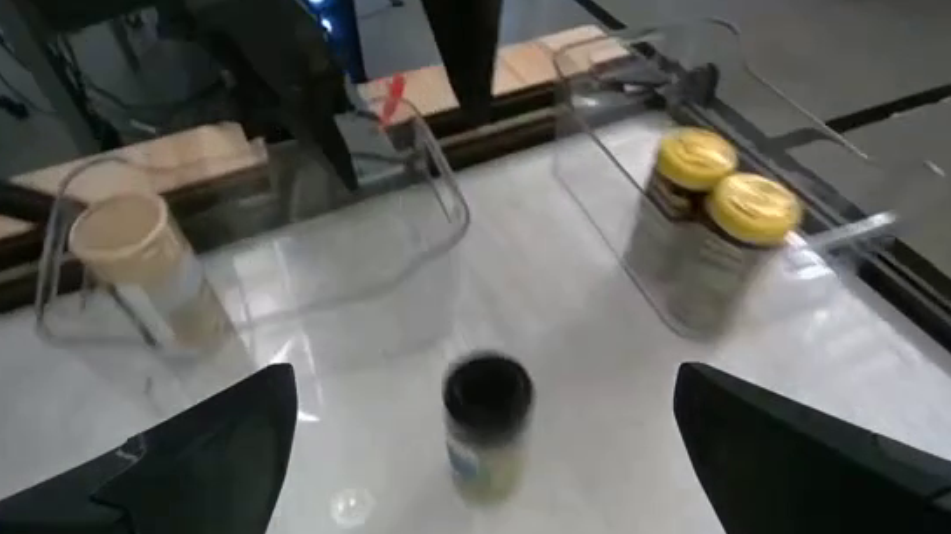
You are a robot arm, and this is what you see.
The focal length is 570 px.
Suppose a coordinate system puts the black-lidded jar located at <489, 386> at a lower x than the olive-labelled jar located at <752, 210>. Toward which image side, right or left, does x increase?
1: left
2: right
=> 2
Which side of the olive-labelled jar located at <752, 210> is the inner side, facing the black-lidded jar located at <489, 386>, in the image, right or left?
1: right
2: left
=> 2
